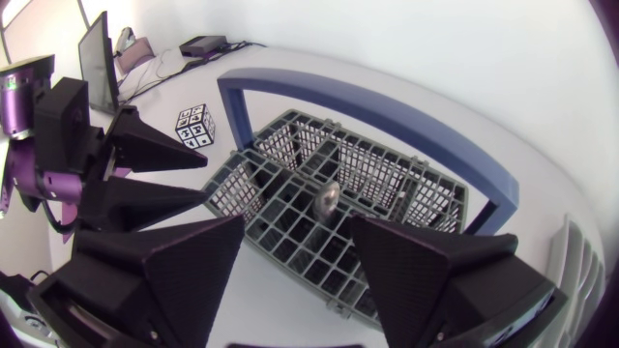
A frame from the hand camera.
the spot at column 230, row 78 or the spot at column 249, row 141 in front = spot at column 230, row 78
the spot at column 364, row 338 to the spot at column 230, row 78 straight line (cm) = 29.1
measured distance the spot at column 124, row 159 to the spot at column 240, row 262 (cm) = 19.1
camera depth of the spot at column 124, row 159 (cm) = 15.0
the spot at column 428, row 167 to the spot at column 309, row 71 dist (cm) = 46.0
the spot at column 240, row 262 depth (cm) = 26.1
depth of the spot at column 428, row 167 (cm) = 18.2
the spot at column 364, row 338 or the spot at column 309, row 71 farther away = spot at column 309, row 71
